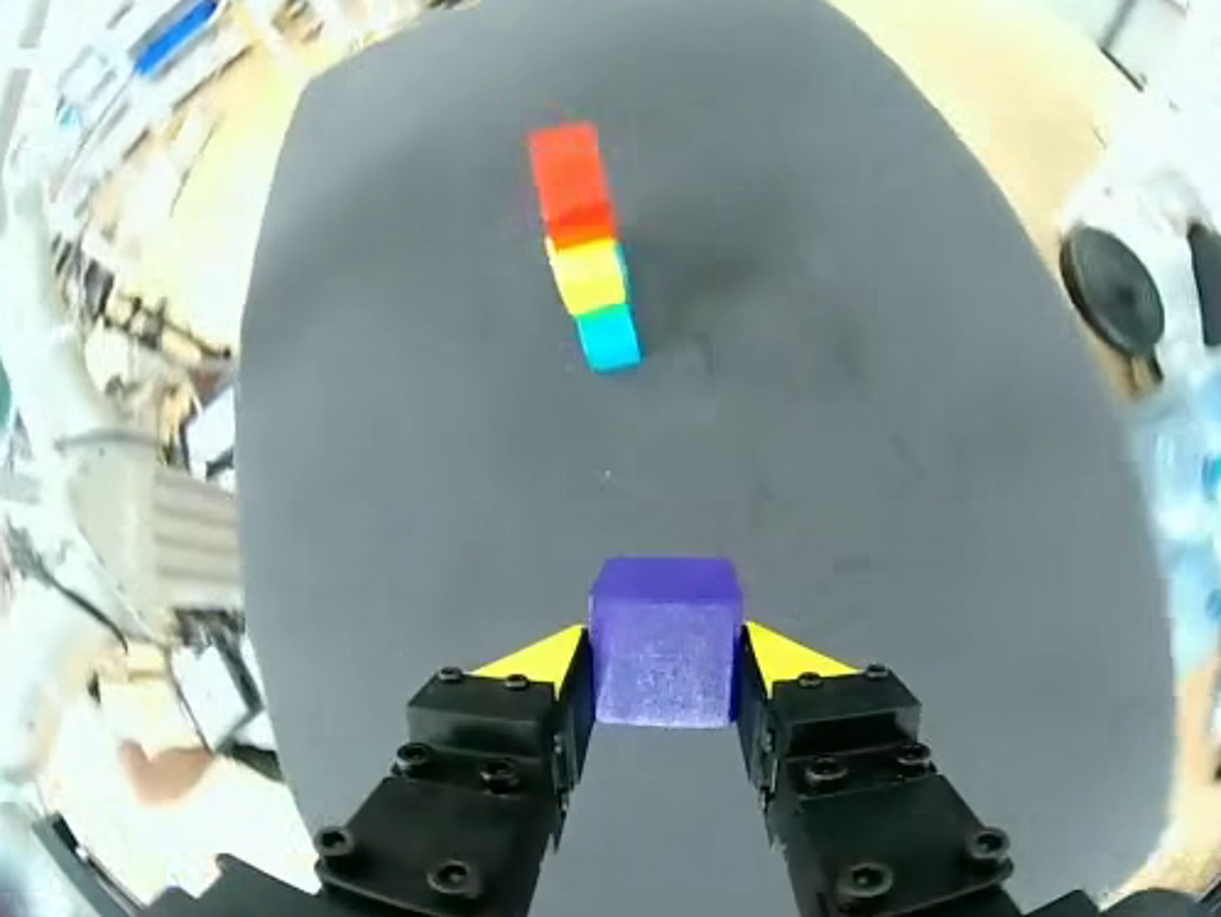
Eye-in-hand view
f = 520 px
(1) Can the hand, opened 5.7 centimeters, get around the yellow cube at 587,270? (Y/N)
Solution: Y.
(2) Give the depth of the purple cube at 663,609 relative to the camera. Answer in a sentence.
Solution: Judging by eye, the purple cube at 663,609 is 9.0 centimeters from the camera.
(3) What's the camera depth reading for the yellow cube at 587,270? Answer in a sentence.
Solution: The camera sees the yellow cube at 587,270 at a depth of 23.2 centimeters.
